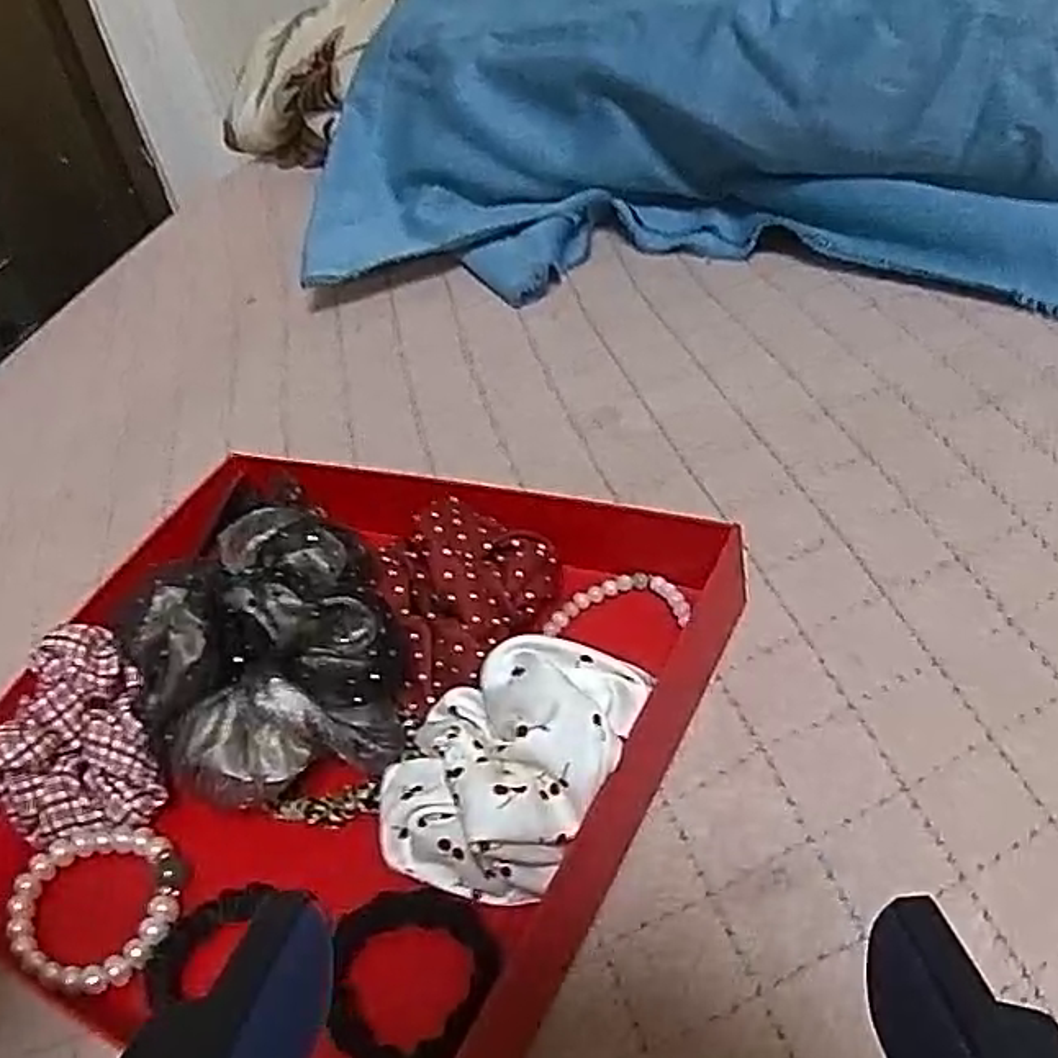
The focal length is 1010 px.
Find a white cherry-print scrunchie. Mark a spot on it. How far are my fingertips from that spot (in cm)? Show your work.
Where the fingertips would meet: pixel (605, 925), depth ≈ 12.9 cm
White cherry-print scrunchie: pixel (518, 762), depth ≈ 26.3 cm
Ahead = object depth - fingertip depth = 26.3 - 12.9 = 13.4 cm
Right of the fingertips ≈ -2.2 cm
Down from the fingertips ≈ -0.6 cm
Distance = √(ahead² + right² + down²) = √(13.4² + (-2.2)² + (-0.6)²) = 13.6 cm
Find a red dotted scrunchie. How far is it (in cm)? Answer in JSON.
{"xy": [467, 582], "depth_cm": 33.4}
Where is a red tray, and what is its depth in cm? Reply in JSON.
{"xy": [624, 811], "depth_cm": 28.5}
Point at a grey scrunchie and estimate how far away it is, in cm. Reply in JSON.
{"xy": [267, 647], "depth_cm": 29.7}
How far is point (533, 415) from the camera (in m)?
0.464
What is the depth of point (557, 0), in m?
0.558
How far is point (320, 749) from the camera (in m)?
0.310
